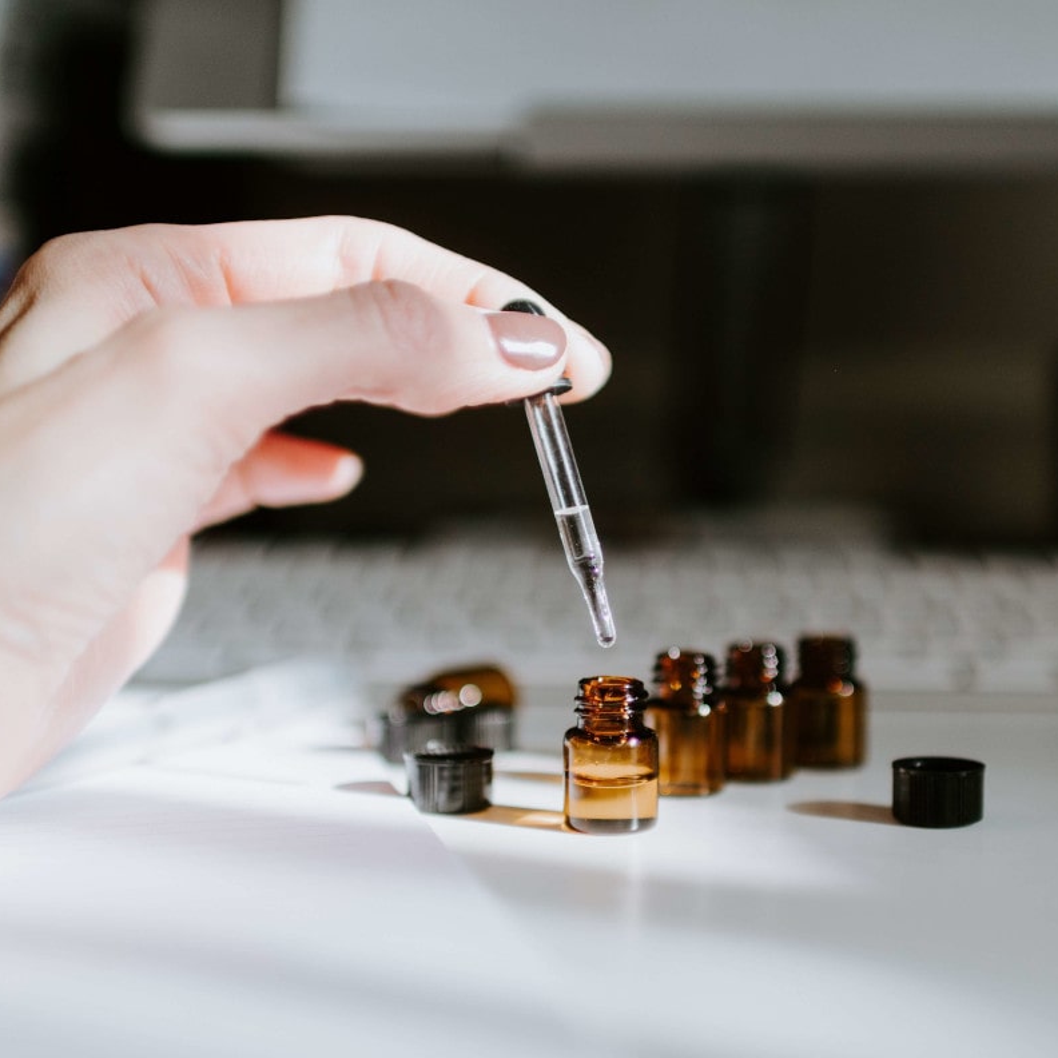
Find the depth of the glass pipette at pixel (568, 496). Report lengths in mm. 367 mm
What is the depth value of the surface at (955, 798) (mm)? 338 mm
the depth at the surface at (58, 600) (mm)? 310 mm
